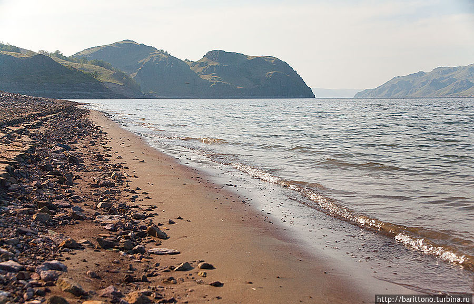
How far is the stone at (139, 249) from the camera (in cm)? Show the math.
Edges: (132, 249), (146, 250)
Actual size ≈ 18.7 cm
Size in pixels = √((146 − 132)² + (250 − 249)²) = 14 px
Focal length ≈ 330 px
Distance = focal length × actual size / size in pixels = 330 × 18.7 / 14 = 440.8 cm
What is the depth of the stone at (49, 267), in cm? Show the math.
Edges: (36, 267), (66, 266)
Actual size ≈ 32.5 cm
Size in pixels = √((66 − 36)² + (267 − 266)²) = 30 px
Distance = focal length × actual size / size in pixels = 330 × 32.5 / 30 = 357.5 cm
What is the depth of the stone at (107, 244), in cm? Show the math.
Edges: (96, 240), (116, 245)
Actual size ≈ 28.5 cm
Size in pixels = √((116 − 96)² + (245 − 240)²) = 21 px
Distance = focal length × actual size / size in pixels = 330 × 28.5 / 21 = 447.9 cm
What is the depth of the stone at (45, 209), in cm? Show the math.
Edges: (38, 209), (52, 211)
Actual size ≈ 22.0 cm
Size in pixels = √((52 − 38)² + (211 − 209)²) = 14 px
Distance = focal length × actual size / size in pixels = 330 × 22.0 / 14 = 518.6 cm
